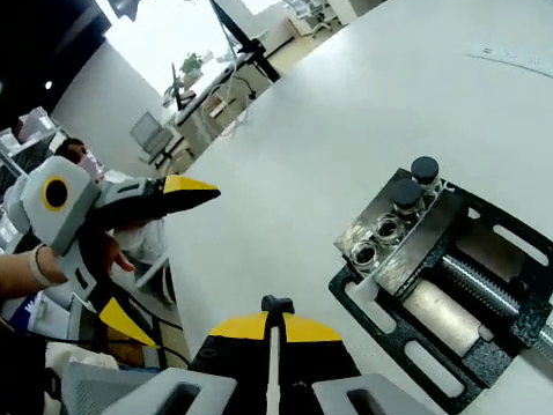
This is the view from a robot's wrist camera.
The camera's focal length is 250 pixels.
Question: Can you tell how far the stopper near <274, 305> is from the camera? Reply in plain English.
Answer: Measured from the camera, the stopper near <274, 305> is 12.6 cm away.

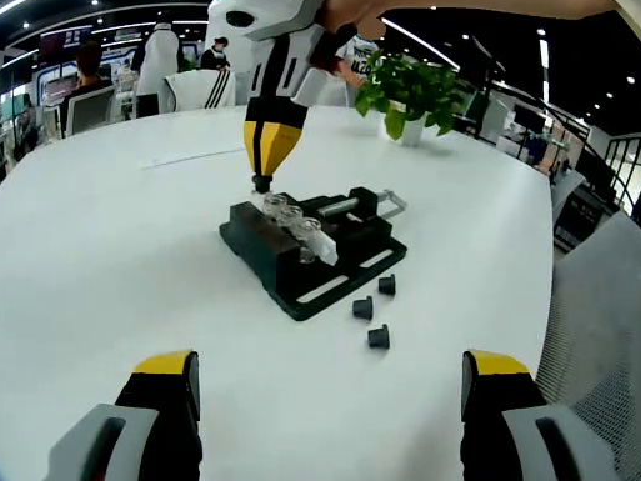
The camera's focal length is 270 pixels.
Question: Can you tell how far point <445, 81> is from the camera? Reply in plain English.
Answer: Measured from the camera, point <445, 81> is 61.7 cm away.

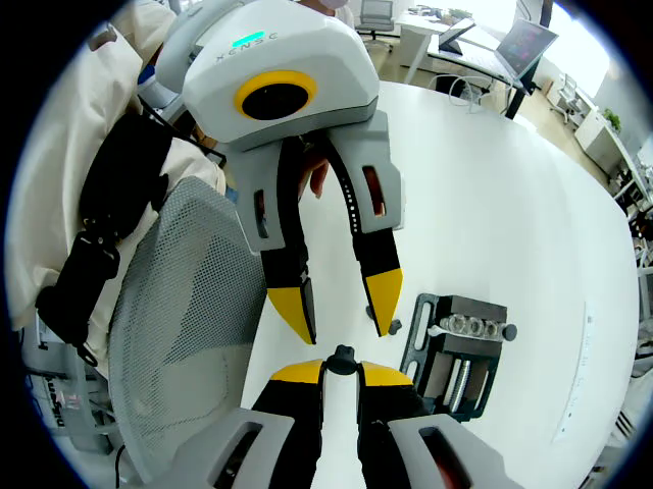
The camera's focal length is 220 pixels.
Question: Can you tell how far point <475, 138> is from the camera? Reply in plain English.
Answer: Measured from the camera, point <475, 138> is 32.7 cm away.

